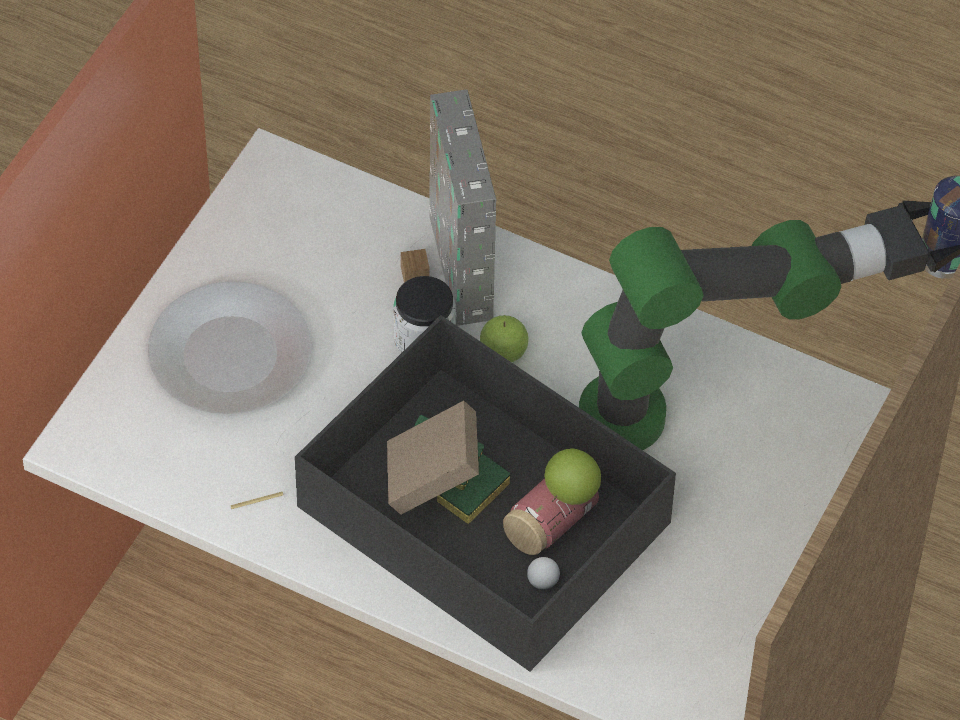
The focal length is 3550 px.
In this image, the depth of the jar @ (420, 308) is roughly 4.82 m.
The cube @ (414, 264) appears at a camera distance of 4.95 m.
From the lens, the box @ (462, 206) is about 4.71 m away.
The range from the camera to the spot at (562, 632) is 4.63 m.
